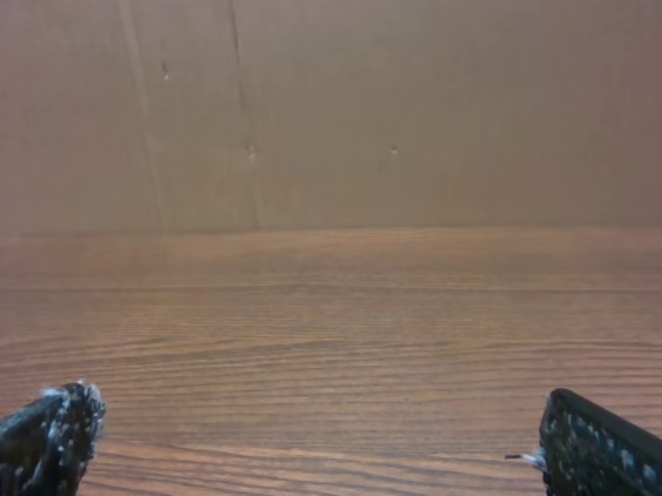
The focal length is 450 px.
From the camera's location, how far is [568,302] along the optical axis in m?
0.443

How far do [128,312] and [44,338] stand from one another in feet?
0.264

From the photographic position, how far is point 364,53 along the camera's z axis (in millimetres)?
542

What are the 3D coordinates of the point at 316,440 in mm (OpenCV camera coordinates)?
(-10, 134, 311)

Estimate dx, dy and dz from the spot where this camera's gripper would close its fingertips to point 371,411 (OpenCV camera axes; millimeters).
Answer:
(31, 87, 237)

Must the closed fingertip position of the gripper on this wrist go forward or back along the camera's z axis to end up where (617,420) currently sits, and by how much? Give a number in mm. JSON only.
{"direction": "back", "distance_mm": 18}

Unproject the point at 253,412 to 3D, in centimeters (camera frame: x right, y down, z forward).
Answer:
(-5.9, 12.5, 33.7)

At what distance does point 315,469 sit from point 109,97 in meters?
0.544

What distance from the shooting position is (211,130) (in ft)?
1.971

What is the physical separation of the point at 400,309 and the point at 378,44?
0.319m

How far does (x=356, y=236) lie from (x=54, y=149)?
45.0 centimetres

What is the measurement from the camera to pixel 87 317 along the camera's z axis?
47.1 cm

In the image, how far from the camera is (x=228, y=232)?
0.654m

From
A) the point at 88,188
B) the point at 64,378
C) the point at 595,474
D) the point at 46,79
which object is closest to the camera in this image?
the point at 595,474

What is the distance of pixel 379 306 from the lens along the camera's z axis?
0.457 metres

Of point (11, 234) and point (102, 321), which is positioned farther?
point (11, 234)

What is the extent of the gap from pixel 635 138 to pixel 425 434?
0.480 m

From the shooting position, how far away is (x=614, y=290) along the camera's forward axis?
45.9 centimetres

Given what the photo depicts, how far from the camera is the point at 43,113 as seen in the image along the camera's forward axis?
24.08 inches

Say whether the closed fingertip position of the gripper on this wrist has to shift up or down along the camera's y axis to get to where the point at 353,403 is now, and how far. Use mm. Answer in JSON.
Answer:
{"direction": "down", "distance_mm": 83}

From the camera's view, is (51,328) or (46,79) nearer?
(51,328)

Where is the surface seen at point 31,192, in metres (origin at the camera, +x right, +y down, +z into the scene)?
(-0.453, -0.084, 0.665)

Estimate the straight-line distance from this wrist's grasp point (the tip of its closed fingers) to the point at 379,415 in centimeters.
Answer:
25.1

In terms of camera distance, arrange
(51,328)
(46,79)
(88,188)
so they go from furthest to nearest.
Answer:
(88,188), (46,79), (51,328)

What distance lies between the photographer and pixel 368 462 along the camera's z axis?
0.293 meters

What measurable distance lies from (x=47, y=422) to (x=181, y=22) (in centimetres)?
57.8
